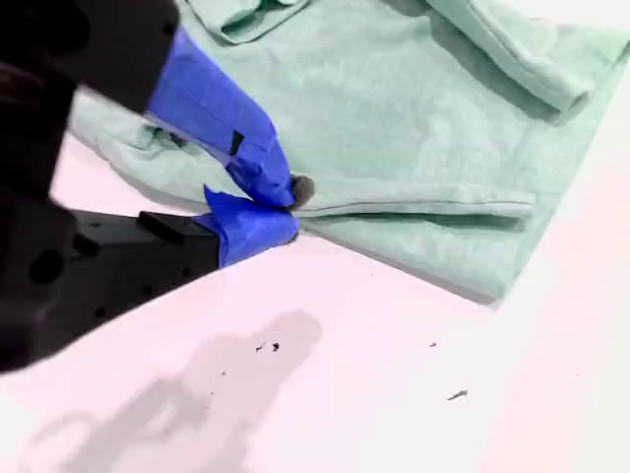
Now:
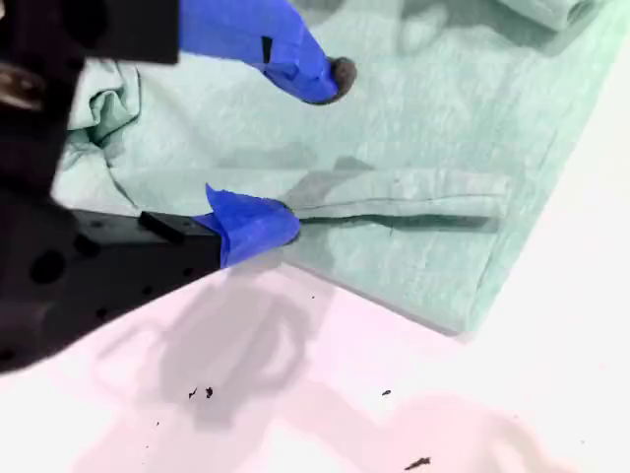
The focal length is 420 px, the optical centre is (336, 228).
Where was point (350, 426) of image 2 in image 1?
[403, 367]
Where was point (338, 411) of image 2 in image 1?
[392, 356]
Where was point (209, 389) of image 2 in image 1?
[276, 344]
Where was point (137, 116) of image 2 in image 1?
hidden
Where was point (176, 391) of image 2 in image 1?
[240, 346]
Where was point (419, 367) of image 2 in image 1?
[460, 321]
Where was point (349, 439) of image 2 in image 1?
[403, 378]
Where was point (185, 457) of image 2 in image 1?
[250, 401]
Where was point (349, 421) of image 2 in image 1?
[402, 364]
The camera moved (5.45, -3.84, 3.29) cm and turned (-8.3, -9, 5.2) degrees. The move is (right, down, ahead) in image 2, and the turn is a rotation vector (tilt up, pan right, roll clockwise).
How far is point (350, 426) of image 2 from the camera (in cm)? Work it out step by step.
In image 1: (403, 367)
Lens distortion: too large to triangulate
Estimated depth ≈ 14.1 cm
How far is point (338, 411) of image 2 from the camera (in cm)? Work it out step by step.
In image 1: (392, 356)
Lens distortion: too large to triangulate
Estimated depth ≈ 14.4 cm
